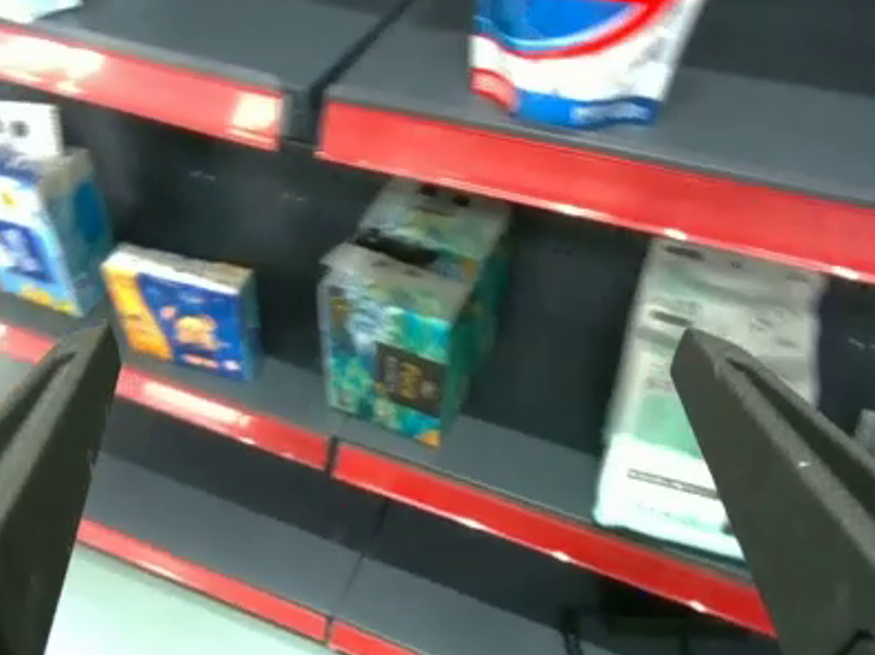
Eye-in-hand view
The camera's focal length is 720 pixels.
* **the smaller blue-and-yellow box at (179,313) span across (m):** 0.163
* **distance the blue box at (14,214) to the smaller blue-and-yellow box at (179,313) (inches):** 8.9
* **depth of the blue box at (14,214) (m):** 0.805
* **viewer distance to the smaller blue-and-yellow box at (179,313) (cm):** 77.4
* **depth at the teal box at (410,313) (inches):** 25.3
